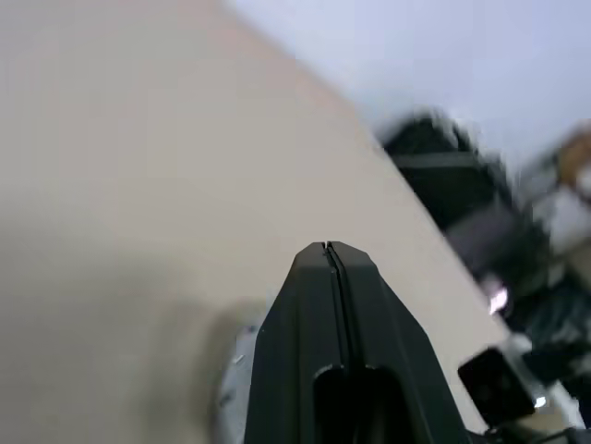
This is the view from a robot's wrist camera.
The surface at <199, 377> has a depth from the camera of 16.8 cm.
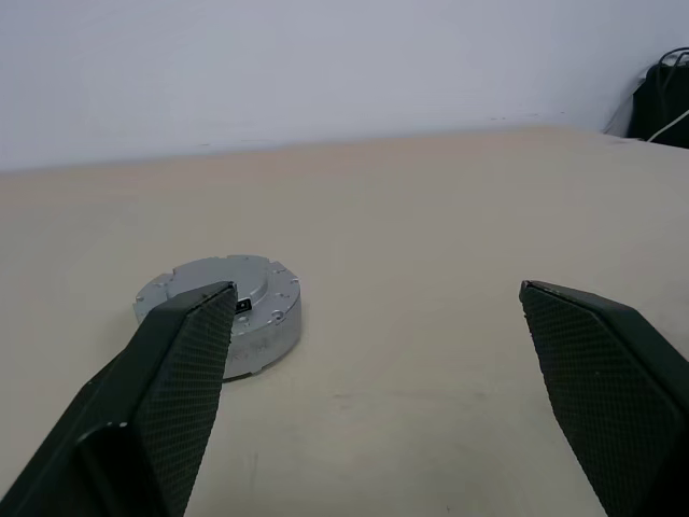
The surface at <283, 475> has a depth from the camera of 15.7 cm.
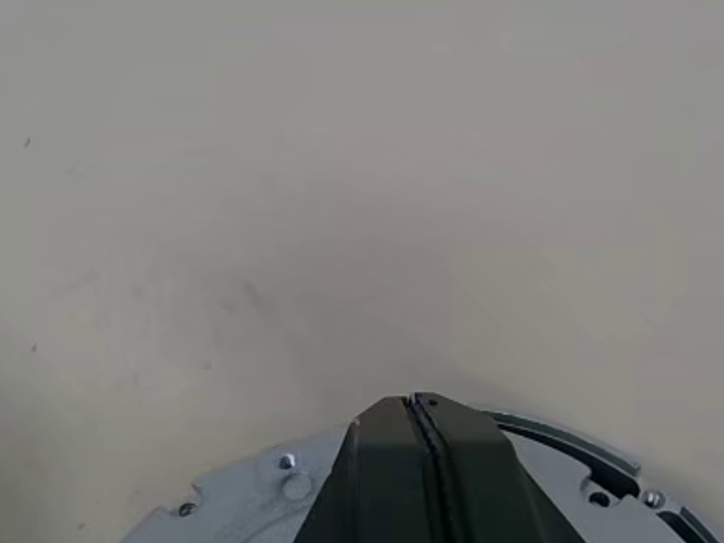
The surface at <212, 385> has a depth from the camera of 16.0 cm.
